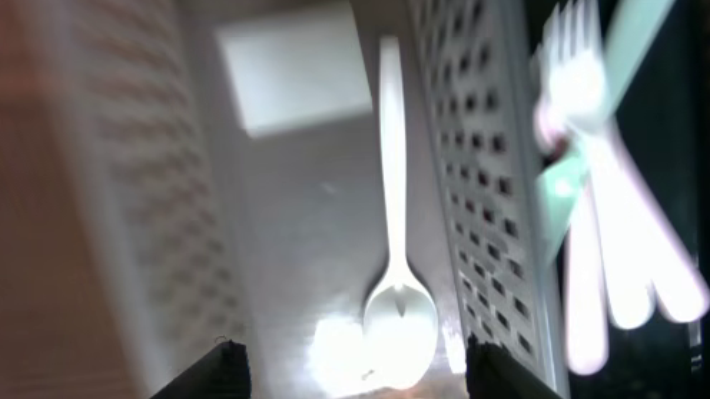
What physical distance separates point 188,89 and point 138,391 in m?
0.155

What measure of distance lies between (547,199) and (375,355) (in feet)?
0.373

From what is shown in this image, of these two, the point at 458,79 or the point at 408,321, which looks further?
the point at 408,321

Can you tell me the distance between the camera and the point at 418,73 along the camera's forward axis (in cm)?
21.6

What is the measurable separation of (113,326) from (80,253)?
0.040 metres

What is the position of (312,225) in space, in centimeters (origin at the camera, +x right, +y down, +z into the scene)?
(-2.0, 1.3, 22.6)

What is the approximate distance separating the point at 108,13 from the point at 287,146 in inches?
3.92

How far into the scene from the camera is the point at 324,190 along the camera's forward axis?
0.223 m

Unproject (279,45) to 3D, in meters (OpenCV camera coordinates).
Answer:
(-0.034, -0.070, 0.212)

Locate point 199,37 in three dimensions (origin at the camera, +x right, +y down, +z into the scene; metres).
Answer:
(-0.071, -0.074, 0.211)

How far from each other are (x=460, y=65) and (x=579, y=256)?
111 millimetres

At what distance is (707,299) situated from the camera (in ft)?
0.744

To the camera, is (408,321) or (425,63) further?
(408,321)

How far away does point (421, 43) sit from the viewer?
212 millimetres

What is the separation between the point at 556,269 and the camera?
0.735 ft

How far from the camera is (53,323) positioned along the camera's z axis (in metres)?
0.229

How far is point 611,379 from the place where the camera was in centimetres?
23.8

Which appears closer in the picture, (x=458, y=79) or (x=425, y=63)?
(x=458, y=79)

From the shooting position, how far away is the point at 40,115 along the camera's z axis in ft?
0.701

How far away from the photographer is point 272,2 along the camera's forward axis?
0.687ft

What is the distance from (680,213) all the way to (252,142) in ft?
0.685
